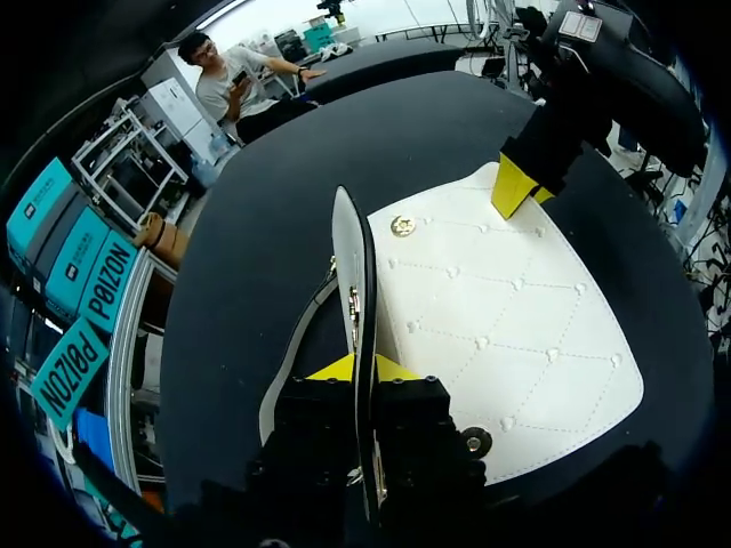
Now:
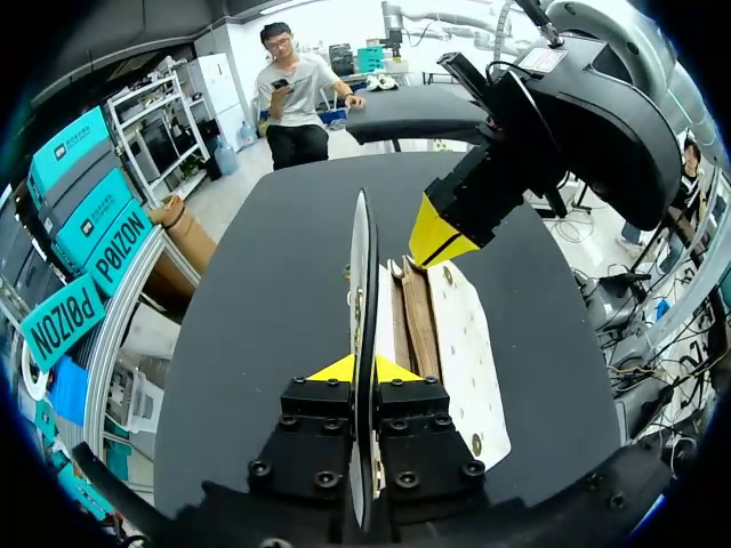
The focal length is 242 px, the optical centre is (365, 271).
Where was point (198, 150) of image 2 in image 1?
[174, 174]
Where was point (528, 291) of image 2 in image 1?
hidden
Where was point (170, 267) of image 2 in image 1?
[168, 287]
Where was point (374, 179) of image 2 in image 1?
[343, 116]
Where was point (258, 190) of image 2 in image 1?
[226, 172]
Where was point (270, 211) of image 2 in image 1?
[238, 182]
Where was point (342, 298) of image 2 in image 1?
[327, 232]
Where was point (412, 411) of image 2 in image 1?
on the gripper
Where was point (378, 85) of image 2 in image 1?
[331, 53]
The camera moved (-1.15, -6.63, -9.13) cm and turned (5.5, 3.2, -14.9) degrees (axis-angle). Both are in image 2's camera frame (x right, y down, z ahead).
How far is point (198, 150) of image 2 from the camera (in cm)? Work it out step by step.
In image 1: (174, 174)
Lens distortion: too large to triangulate
Estimated depth ≈ 275.8 cm
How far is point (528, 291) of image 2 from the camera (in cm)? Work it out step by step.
In image 1: hidden, so can't triangulate
Estimated depth ≈ 30.2 cm
